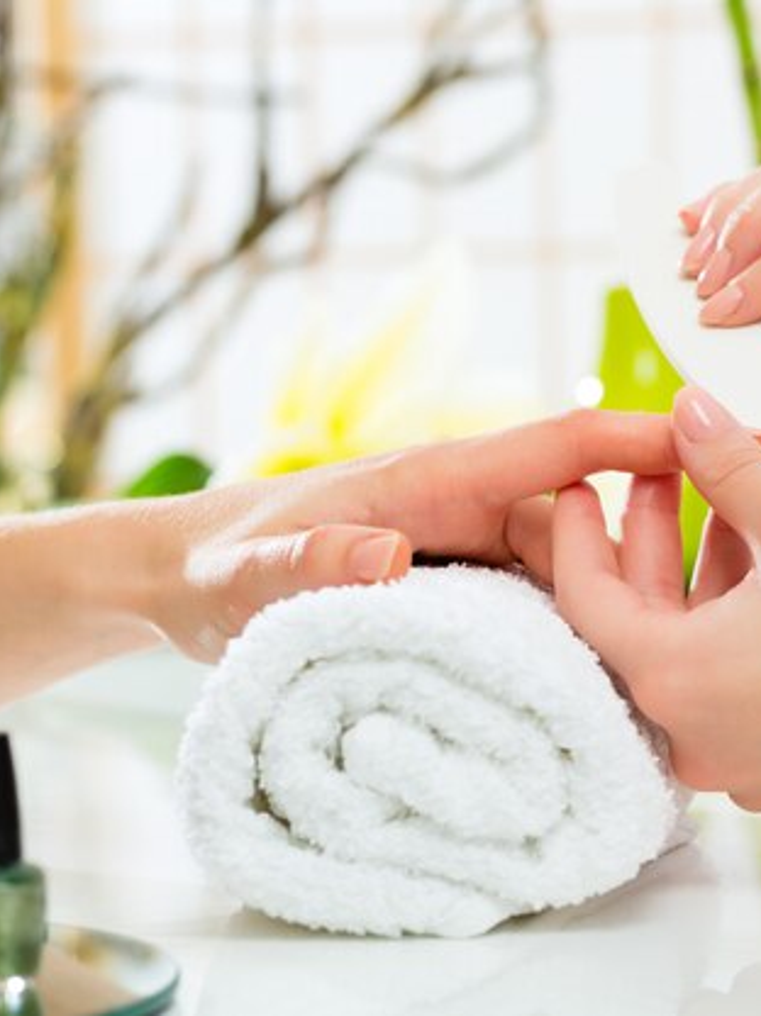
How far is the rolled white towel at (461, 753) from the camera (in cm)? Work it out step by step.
Opposite edges: (180, 788), (679, 791)
Real size ≈ 15.9 cm
Size in pixels = √((679 - 180)² + (791 - 788)²) = 499 px
Focal length ≈ 3910 px
Depth = focal length · real size / size in pixels = 3910 · 15.9 / 499 = 124.6 cm
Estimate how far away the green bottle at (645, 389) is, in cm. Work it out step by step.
Opposite edges: (616, 285), (687, 581)
Real size ≈ 14.9 cm
Size in pixels = √((687 - 616)² + (581 - 285)²) = 304 px
Depth = focal length · real size / size in pixels = 3910 · 14.9 / 304 = 191.6 cm
